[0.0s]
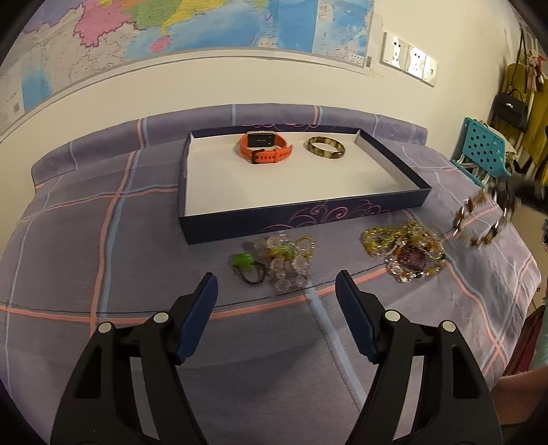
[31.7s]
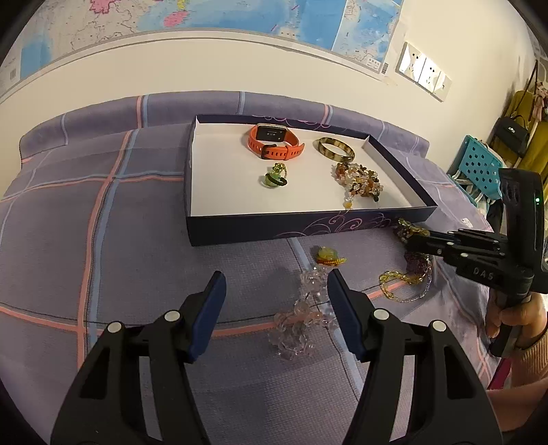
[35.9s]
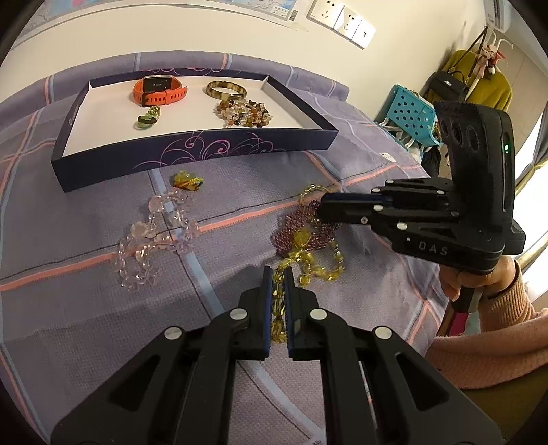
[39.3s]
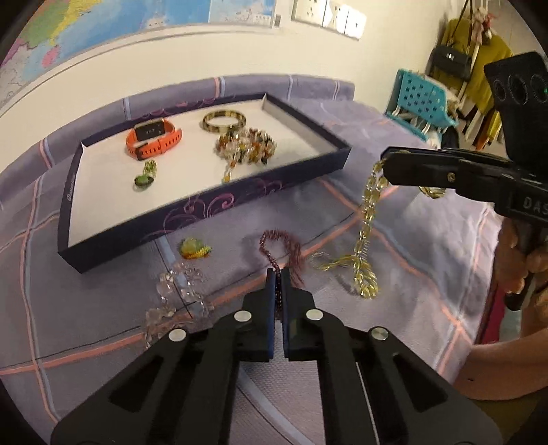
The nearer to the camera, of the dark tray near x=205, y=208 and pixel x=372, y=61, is the dark tray near x=205, y=208.
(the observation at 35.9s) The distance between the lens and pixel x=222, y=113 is 217 millimetres.
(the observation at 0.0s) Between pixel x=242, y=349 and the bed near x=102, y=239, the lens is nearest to pixel x=242, y=349.
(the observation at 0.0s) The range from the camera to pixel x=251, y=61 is 297 millimetres.
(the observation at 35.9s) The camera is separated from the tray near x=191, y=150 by 154 millimetres.
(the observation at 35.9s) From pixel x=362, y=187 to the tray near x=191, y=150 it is 191 millimetres.
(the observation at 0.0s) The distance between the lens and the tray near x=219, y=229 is 166 millimetres.
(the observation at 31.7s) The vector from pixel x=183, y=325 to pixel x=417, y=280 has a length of 208 millimetres.
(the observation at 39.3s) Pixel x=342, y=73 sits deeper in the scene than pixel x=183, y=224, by 322 millimetres.
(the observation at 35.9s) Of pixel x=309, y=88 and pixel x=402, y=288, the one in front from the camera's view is pixel x=402, y=288.
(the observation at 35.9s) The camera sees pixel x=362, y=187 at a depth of 237 millimetres.
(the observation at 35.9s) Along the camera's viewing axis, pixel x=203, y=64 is 288 millimetres out.
